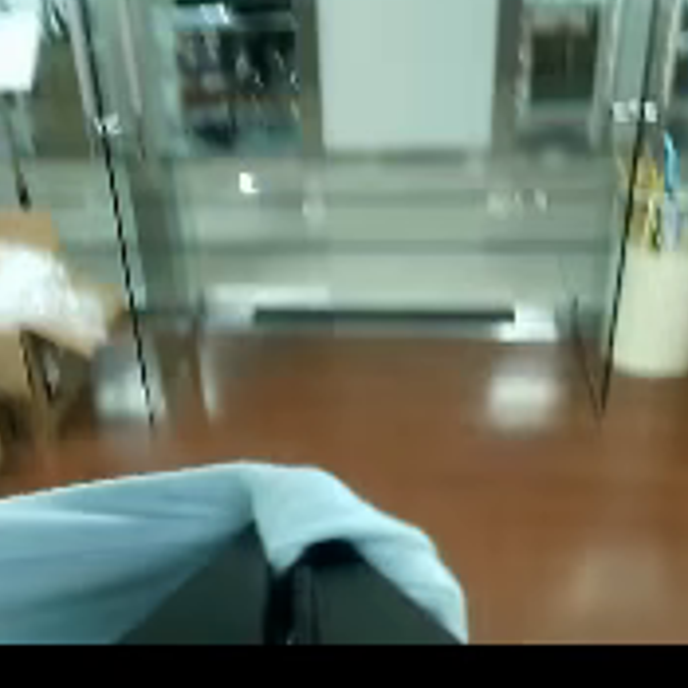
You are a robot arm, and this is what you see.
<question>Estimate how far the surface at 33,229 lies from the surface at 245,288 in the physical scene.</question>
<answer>Around 0.758 m</answer>
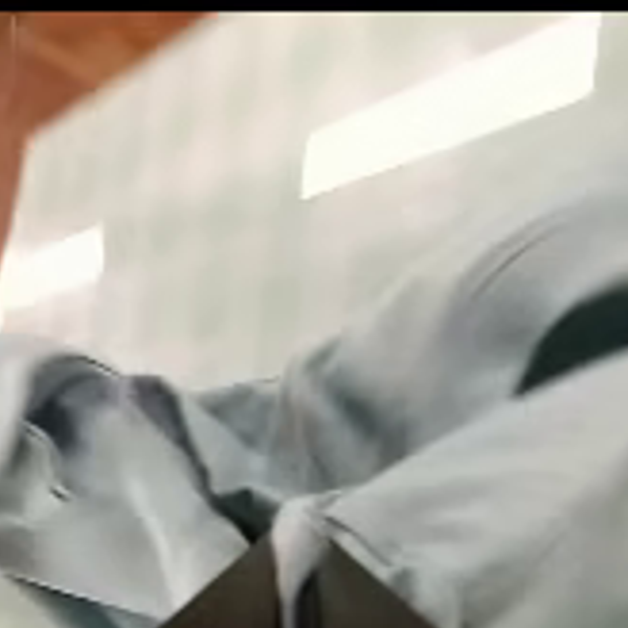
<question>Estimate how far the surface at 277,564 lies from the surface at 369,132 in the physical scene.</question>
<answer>Around 0.398 m</answer>
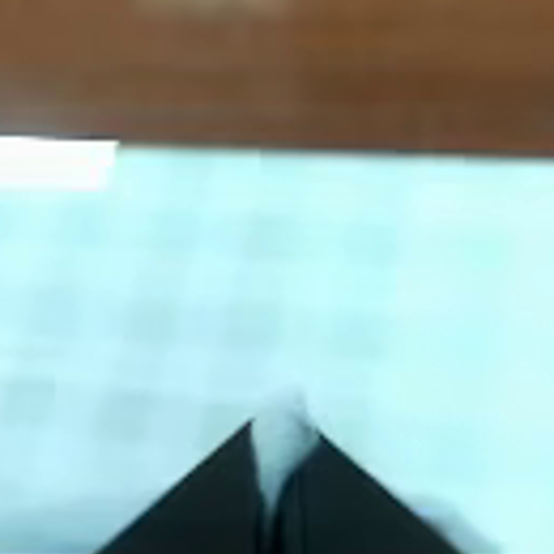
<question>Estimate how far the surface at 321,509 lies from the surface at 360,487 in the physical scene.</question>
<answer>Around 0.009 m</answer>
